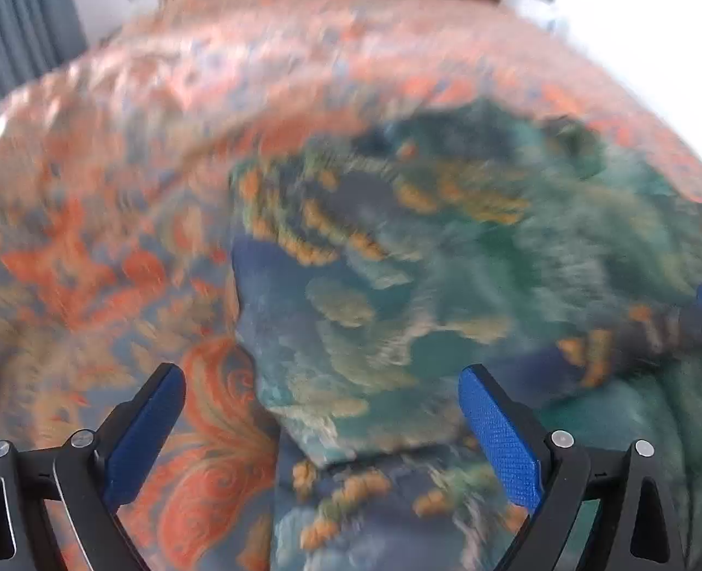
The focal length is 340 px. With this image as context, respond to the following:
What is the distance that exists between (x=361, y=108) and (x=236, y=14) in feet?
2.686

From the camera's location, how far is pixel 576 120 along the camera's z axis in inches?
12.70

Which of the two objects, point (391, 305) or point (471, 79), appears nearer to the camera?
point (391, 305)

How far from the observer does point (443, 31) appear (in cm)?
62.2

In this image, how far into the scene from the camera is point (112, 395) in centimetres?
14.6

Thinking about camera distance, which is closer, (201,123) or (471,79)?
(201,123)

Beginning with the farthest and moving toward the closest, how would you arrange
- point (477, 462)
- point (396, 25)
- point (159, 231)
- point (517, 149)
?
point (396, 25)
point (517, 149)
point (159, 231)
point (477, 462)

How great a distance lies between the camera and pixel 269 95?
30.8 cm

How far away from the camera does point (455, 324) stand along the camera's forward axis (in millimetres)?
139

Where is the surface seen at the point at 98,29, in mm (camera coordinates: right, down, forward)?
(-1426, -1486, 1090)

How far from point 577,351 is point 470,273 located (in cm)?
6.7

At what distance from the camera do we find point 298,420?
126 millimetres

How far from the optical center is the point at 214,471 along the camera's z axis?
0.424 feet

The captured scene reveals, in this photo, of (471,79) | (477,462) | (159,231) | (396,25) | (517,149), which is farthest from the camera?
(396,25)

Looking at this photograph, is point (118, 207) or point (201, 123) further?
point (201, 123)

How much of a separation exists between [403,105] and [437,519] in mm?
333

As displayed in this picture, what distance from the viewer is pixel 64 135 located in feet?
0.859

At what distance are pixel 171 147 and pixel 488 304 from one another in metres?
0.291

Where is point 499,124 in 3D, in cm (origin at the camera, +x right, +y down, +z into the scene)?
(14.6, -15.1, 27.7)

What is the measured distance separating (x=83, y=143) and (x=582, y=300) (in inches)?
18.47

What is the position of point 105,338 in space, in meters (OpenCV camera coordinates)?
(-0.149, 0.034, 0.166)

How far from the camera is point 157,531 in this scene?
0.111m

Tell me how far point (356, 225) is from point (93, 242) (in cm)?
20.5
